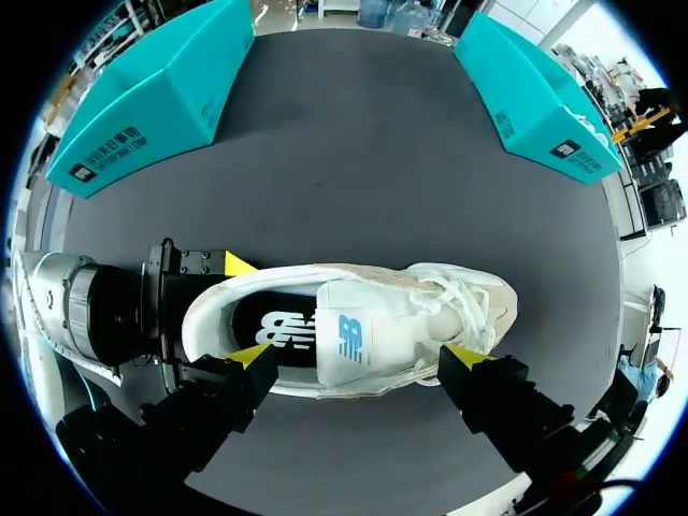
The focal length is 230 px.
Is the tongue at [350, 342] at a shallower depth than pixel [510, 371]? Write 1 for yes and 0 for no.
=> 0
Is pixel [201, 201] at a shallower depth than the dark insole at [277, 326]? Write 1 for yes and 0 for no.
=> 0
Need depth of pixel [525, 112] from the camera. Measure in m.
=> About 0.203 m
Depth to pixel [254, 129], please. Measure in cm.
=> About 22.3 cm
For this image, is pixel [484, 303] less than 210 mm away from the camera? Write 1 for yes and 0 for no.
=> 1
